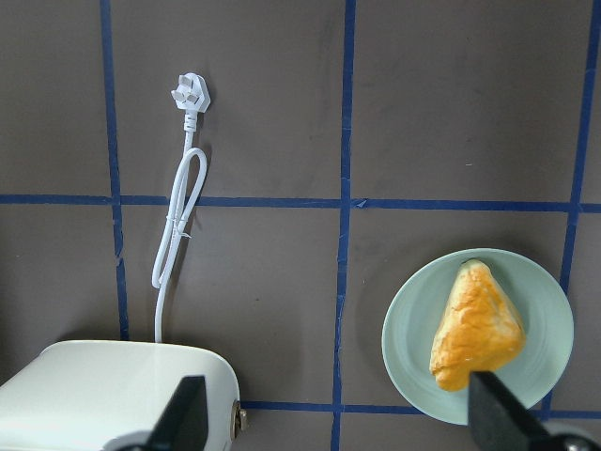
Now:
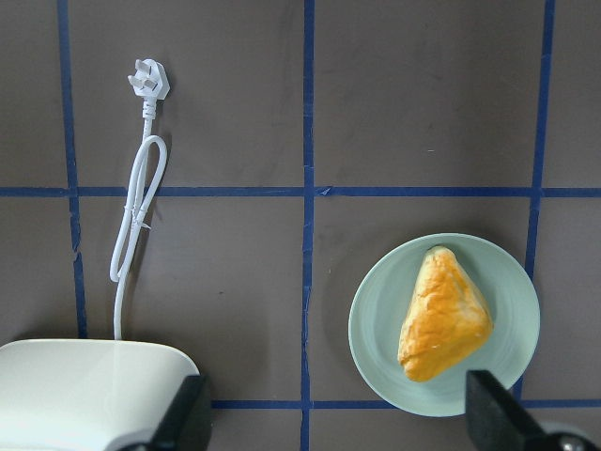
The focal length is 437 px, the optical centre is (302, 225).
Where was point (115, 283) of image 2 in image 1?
[157, 289]
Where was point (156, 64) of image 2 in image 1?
[198, 78]
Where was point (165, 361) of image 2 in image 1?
[203, 363]
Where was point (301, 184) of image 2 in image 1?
[338, 196]
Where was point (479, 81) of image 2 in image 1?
[520, 95]
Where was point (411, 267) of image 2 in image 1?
[445, 279]
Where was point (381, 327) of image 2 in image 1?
[413, 337]
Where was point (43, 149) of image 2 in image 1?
[88, 159]
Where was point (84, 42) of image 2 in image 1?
[127, 55]
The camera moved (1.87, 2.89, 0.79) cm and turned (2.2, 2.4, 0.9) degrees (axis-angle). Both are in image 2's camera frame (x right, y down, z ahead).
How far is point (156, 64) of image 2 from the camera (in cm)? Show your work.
In image 1: (198, 78)
Lens distortion: small
Without the rotation = (198, 78) rotated by (-2.2, -2.4, -0.9) degrees = (178, 97)
Disparity in y = 97 - 64 = 33 px
Pixels from centre = 97 - 225 = -128 px
Depth = (focal length · move down - pixels from centre · move ahead) / disparity = (437 · 2.89 - (-128) · 0.79) / 33 = (1262.93 - (-101.12)) / 33 = 1364.05 / 33 = 41.3 cm
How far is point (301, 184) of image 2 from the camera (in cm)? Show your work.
In image 1: (338, 196)
Lens distortion: small
Without the rotation = (338, 196) rotated by (-2.2, -2.4, -0.9) degrees = (319, 212)
Disparity in y = 212 - 184 = 28 px
Pixels from centre = 212 - 225 = -13 px
Depth = (focal length · move down - pixels from centre · move ahead) / disparity = (437 · 2.89 - (-13) · 0.79) / 28 = (1262.93 - (-10.27)) / 28 = 1273.2 / 28 = 45.5 cm
